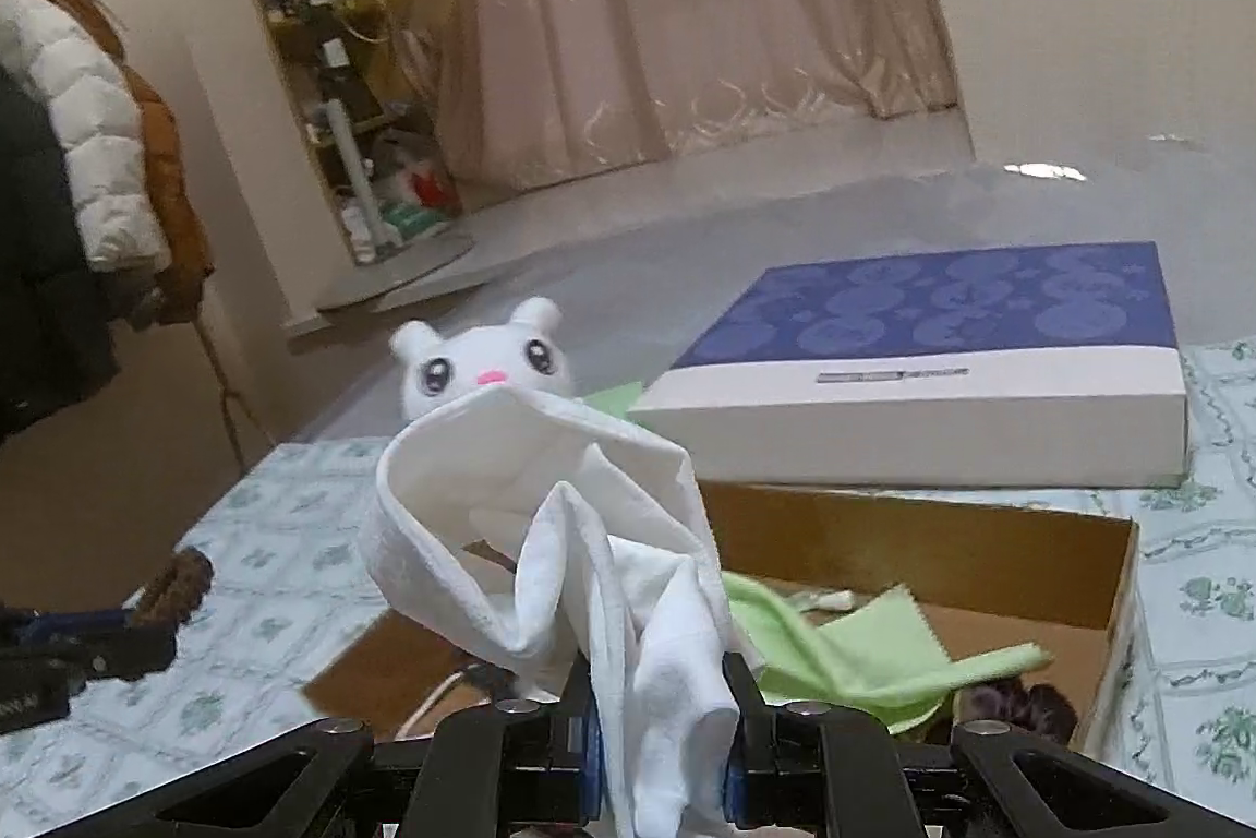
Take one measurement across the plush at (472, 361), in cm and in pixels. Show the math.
Physical size ~ 11.2 cm
Opposite edges: (403, 374), (557, 346)
Apparent size = sqrt((557 - 403)**2 + (374 - 346)**2) = 157 px
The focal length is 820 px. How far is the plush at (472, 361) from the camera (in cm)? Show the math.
Depth = focal length * physical size / apparent size = 820 * 11.2 / 157 = 58.5 cm
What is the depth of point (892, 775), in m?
0.078
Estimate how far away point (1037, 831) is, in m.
0.064
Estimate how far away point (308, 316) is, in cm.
169.4
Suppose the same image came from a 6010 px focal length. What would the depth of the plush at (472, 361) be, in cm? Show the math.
Depth = focal length * physical size / apparent size = 6010 * 11.2 / 157 = 428.7 cm
